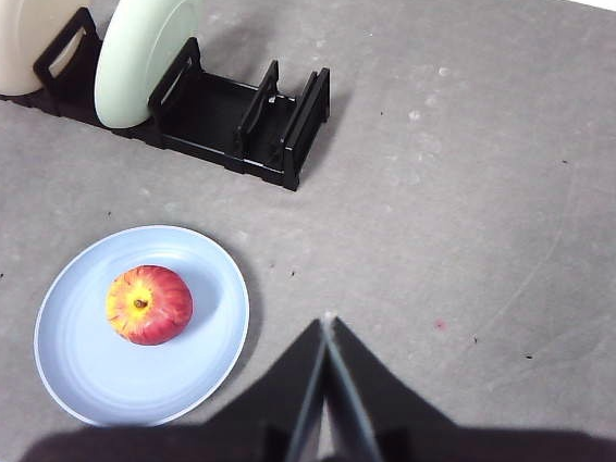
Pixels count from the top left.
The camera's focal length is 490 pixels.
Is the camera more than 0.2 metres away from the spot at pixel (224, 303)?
Yes
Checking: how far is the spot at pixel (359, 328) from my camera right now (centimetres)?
Somewhere near 49.2 centimetres.
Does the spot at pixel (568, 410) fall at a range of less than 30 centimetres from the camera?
No
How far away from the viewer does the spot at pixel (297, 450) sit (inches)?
About 3.2 inches from the camera.
